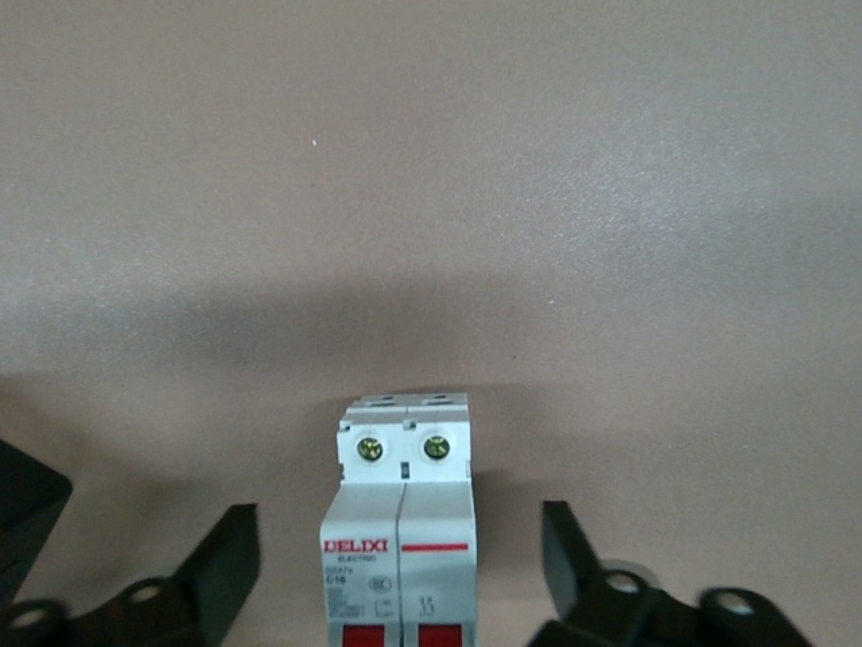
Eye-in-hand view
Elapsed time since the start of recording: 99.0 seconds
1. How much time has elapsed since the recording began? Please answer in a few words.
99.0 seconds
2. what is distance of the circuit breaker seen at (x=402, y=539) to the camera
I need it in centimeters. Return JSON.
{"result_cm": 12.6}
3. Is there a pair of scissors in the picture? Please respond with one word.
No
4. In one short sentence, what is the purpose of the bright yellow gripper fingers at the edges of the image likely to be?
The gripper fingers are black rather than yellow, and they are likely meant for grasping objects.
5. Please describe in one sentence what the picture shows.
A white DELIXI circuit breaker stands on a plain greyish-beige surface, with black gripper parts visible at the lower edges of the picture.
